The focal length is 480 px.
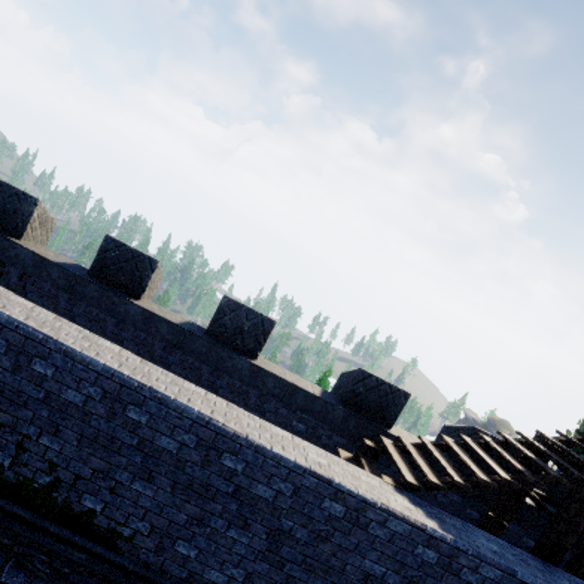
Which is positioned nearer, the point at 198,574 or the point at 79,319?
the point at 198,574

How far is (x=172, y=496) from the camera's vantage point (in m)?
6.71

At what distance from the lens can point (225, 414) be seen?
7.03m

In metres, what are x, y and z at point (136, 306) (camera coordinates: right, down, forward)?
(-3.49, 0.34, 10.35)

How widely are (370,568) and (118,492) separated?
12.6ft

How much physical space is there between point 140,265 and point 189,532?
590cm

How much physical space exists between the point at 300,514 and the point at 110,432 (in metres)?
2.96

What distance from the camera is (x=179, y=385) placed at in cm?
719

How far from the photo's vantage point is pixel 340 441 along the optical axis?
11.0 m

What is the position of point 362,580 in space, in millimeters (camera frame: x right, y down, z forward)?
(1009, 4247, 7035)

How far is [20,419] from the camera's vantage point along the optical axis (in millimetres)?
6458

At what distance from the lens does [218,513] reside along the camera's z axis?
22.2 feet

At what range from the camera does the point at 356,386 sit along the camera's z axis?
11.2 meters

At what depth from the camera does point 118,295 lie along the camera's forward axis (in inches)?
406

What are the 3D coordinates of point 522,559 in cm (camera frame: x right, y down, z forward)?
(358, 423, 776)

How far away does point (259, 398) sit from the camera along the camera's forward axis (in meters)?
10.7

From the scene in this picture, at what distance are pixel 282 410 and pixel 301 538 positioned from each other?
13.2 ft

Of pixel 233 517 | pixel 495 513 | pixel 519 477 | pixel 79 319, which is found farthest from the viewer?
pixel 79 319

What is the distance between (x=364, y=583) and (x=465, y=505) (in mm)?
5240

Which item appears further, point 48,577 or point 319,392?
point 319,392

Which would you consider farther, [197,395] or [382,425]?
[382,425]

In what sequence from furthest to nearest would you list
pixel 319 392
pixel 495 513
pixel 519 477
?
pixel 319 392 > pixel 495 513 > pixel 519 477

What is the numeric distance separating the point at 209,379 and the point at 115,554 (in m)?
4.38
